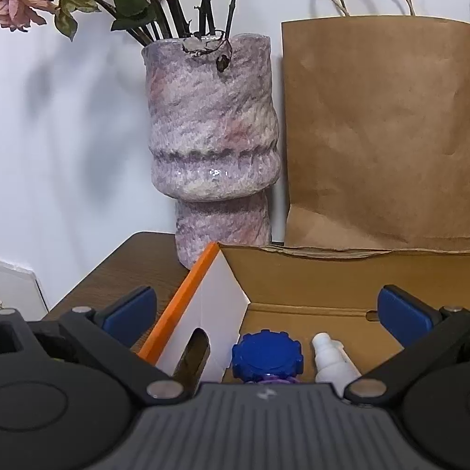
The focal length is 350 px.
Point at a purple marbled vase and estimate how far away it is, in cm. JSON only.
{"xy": [214, 124], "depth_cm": 28.3}
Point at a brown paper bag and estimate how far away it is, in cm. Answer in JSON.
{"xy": [385, 94], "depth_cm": 30.2}
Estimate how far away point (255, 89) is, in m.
0.294
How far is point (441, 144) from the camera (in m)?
0.296
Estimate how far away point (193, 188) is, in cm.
30.1
